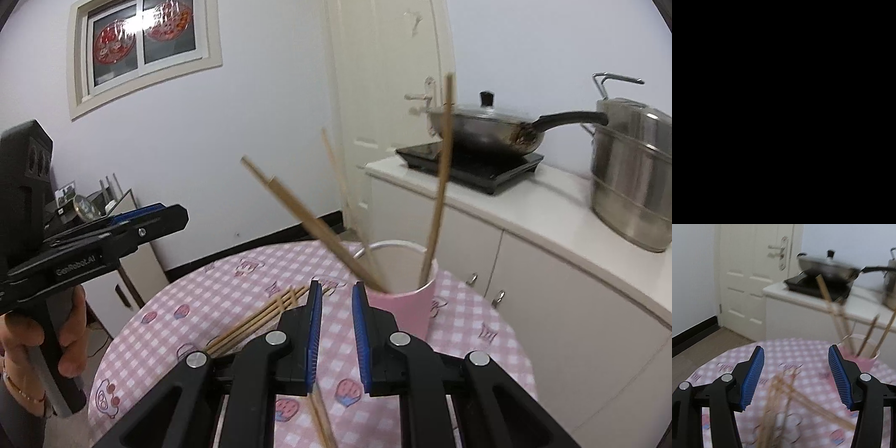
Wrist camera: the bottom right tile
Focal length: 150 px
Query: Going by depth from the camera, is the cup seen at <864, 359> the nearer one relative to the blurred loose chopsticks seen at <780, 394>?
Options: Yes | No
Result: Yes
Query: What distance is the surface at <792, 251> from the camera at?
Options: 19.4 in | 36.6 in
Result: 36.6 in
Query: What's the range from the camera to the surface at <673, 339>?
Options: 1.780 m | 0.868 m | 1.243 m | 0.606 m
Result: 1.243 m
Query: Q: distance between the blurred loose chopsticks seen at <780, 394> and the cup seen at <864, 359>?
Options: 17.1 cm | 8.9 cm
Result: 17.1 cm
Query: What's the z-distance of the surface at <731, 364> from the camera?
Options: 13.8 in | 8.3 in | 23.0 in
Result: 13.8 in
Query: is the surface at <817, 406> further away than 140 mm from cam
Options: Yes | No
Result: Yes
